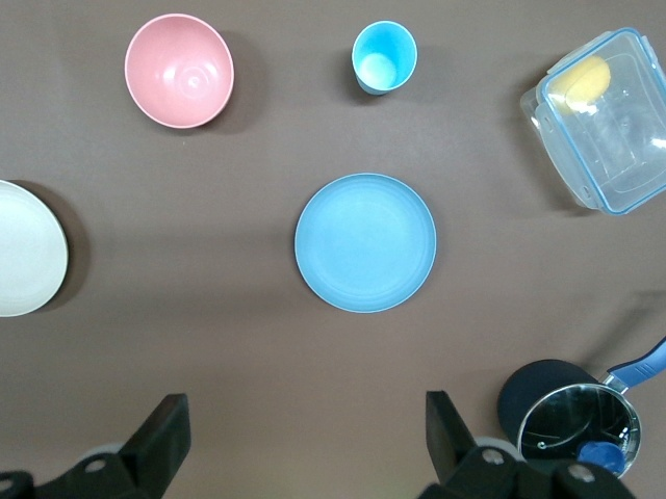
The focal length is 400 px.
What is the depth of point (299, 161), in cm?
57.4
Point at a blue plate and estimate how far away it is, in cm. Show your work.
Location: (365, 241)
Edges: (295, 242), (436, 242)
Apparent size = 436 - 295 = 141 px
Actual size ≈ 20.5 cm
Distance = focal length × actual size / apparent size = 400 × 20.5 / 141 = 58.2 cm
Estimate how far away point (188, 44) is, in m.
0.528
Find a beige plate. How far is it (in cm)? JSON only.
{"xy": [27, 247], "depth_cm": 56.4}
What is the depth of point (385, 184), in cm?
57.6
